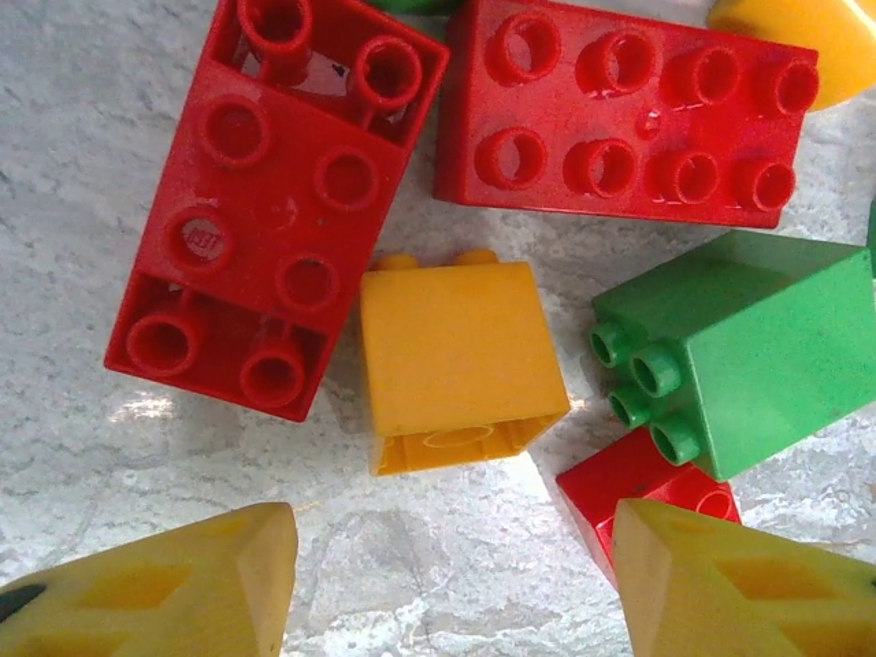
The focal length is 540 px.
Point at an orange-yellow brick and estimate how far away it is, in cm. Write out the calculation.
Pixel: (467, 386)
Edges: (367, 367), (554, 353)
Apparent size = √((554 - 367)² + (367 - 353)²) = 188 px
Physical size ≈ 3.1 cm
Depth = focal length · physical size / apparent size = 540 · 3.1 / 188 = 8.9 cm
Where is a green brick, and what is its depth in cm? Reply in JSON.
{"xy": [737, 345], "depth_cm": 9.1}
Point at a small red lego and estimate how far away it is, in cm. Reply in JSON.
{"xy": [579, 110], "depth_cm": 8.6}
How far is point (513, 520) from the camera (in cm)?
12.9
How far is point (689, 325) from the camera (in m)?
0.092
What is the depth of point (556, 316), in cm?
11.7
